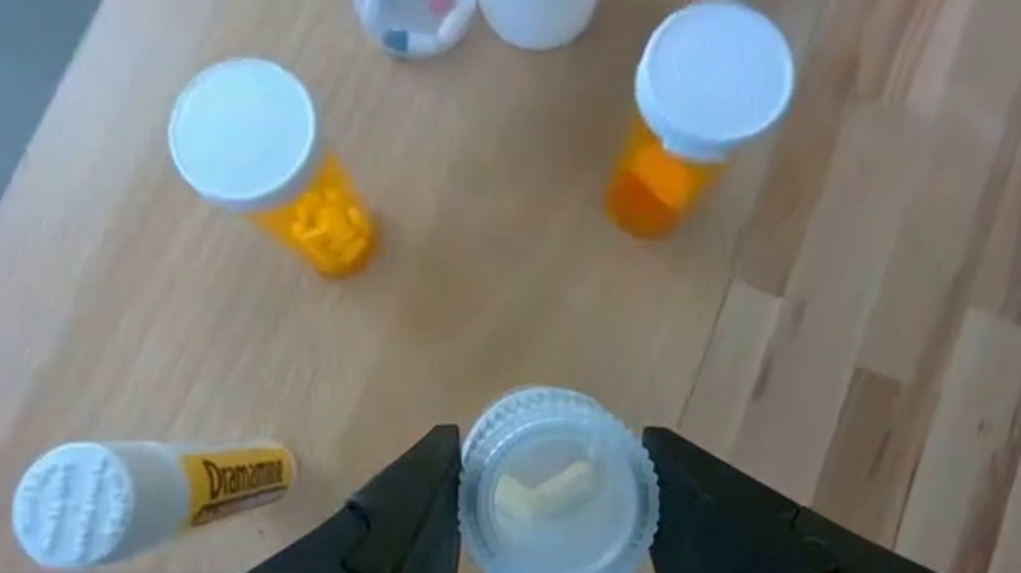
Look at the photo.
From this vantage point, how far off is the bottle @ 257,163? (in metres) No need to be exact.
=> 0.11 m.
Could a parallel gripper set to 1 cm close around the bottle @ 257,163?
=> No.
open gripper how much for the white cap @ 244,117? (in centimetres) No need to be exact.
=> 3 cm.
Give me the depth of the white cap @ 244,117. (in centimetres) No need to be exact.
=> 11 cm.
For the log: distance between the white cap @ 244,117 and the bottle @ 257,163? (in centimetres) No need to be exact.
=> 1 cm.
